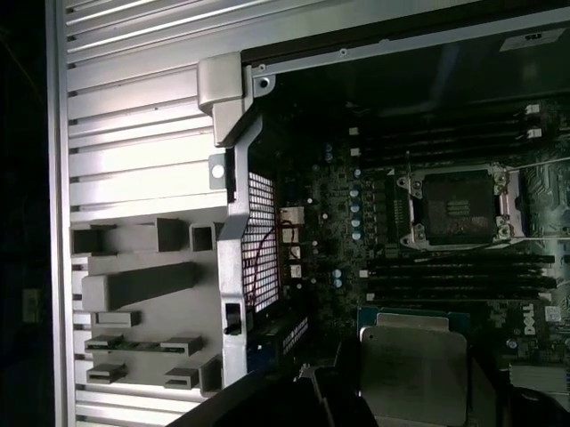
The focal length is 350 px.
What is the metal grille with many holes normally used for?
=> Letting air flow through
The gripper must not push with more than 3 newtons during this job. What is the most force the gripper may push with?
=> The gripper may push with at most 3 newtons.
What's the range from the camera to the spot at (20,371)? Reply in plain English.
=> The spot at (20,371) has a depth from the camera of 154.9 cm.
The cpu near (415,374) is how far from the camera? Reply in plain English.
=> Seen from the camera, the cpu near (415,374) lies at a depth of 14.9 cm.
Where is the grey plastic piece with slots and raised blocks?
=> It is on the ribbed metal surface, next to the open computer case.
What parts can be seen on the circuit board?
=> A processor socket, long dark memory slots, connectors and small components
